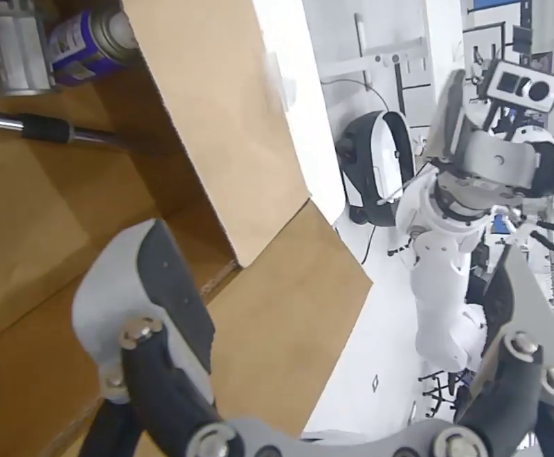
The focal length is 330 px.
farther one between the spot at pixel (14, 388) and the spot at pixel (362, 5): The spot at pixel (362, 5).
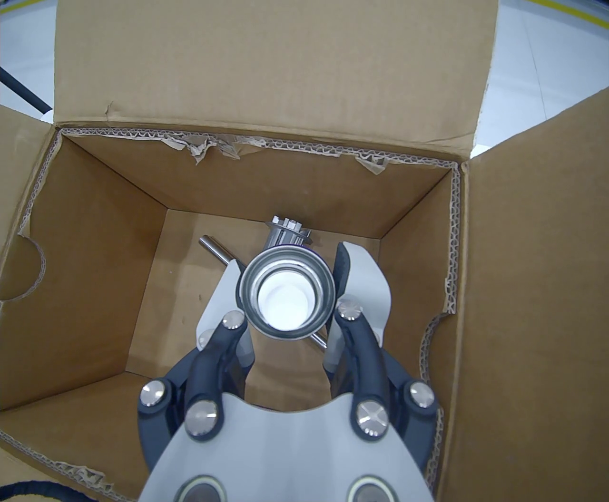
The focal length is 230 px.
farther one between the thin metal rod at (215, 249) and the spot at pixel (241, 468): The thin metal rod at (215, 249).
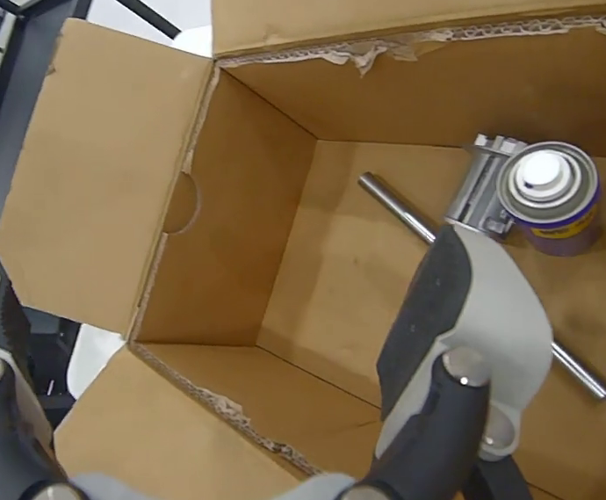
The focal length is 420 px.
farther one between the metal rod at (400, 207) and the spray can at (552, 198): The metal rod.
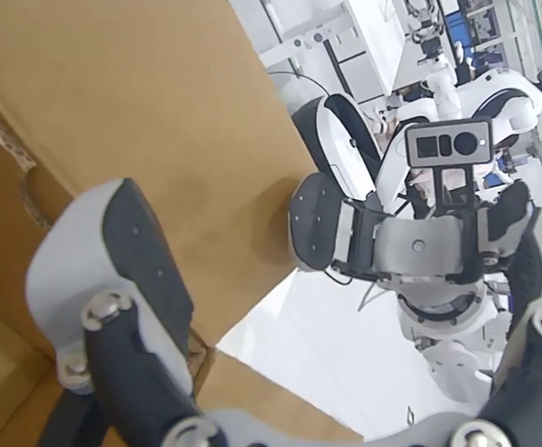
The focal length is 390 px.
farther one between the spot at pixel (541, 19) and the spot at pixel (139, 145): The spot at pixel (541, 19).
